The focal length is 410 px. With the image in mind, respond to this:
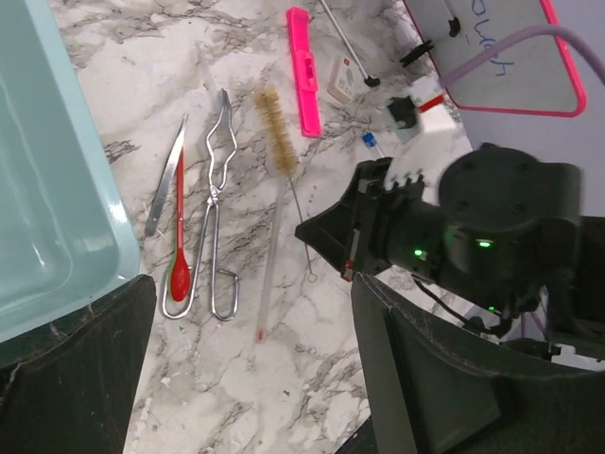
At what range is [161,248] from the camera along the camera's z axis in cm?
36.3

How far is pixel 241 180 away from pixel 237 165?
0.64 inches

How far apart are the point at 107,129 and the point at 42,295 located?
150mm

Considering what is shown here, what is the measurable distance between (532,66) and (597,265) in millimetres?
260

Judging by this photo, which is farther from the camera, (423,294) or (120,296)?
(423,294)

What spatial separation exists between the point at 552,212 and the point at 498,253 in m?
0.034

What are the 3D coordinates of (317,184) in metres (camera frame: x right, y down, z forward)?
(0.016, -0.050, 0.491)

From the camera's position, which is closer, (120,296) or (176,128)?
(120,296)

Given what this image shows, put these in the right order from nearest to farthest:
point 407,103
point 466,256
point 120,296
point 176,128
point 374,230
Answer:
point 120,296
point 466,256
point 407,103
point 374,230
point 176,128

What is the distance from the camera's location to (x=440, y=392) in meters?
0.076

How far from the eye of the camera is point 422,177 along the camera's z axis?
0.350m

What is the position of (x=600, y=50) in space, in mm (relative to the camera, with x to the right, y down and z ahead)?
(411, -244, 593)

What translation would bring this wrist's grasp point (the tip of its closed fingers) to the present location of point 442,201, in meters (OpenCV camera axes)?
(0.095, -0.034, 0.086)

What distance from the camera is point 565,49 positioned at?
1.234 ft

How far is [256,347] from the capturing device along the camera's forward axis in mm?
408

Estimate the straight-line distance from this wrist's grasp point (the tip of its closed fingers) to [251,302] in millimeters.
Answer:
273

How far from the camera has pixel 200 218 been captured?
0.392 metres

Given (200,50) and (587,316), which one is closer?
(587,316)

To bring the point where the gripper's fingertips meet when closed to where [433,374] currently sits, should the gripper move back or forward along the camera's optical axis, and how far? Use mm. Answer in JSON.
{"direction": "back", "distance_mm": 69}

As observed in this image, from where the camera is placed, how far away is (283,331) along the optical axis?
0.431 metres

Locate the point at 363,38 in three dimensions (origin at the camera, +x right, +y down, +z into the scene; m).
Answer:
(0.085, -0.267, 0.588)

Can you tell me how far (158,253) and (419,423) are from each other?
1.037ft

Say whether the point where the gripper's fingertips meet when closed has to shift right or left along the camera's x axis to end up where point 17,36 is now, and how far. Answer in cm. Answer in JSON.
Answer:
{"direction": "left", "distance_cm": 14.7}

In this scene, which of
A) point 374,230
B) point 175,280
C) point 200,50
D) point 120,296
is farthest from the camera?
point 200,50

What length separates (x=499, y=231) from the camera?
214 millimetres

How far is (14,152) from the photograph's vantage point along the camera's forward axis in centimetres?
29.3

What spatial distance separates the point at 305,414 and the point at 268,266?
0.533 feet
